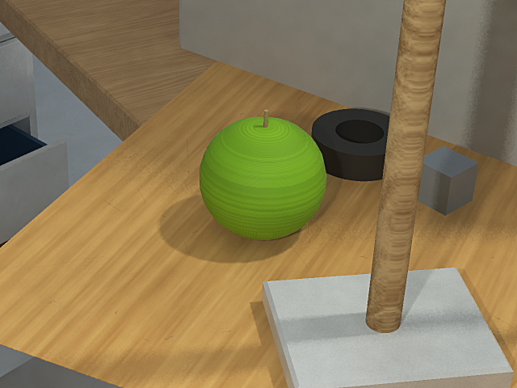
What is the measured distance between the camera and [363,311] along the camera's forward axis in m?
0.58

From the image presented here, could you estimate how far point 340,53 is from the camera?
793 mm

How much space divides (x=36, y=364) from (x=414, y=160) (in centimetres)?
151.1

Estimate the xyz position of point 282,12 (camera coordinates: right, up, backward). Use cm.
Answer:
(1.7, 13.0, -80.8)

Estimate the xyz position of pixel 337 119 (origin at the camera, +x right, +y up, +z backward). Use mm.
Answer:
(52, 50, -752)

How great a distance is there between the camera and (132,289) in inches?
24.28

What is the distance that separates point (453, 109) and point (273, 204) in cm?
19.3

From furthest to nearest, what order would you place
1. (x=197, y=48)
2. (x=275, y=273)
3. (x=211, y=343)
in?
1. (x=197, y=48)
2. (x=275, y=273)
3. (x=211, y=343)

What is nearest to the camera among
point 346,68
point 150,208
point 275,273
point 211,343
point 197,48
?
point 211,343

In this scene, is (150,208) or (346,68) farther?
(346,68)

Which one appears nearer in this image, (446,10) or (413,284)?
(413,284)

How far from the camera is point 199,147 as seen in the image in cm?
75.1

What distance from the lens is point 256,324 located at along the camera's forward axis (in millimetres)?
596

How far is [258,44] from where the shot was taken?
83.3 cm

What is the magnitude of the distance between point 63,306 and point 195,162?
0.548ft

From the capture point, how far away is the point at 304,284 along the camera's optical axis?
0.60 m

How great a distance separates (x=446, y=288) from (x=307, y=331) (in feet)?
0.28

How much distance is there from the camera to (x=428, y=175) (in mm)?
692

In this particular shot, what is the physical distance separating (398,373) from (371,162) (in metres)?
0.20

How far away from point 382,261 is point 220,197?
11.9 cm

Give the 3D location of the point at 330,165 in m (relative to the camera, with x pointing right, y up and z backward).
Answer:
(0.046, 0.018, -0.725)

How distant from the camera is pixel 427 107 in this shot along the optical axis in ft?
1.66

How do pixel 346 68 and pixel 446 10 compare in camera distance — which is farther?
pixel 346 68
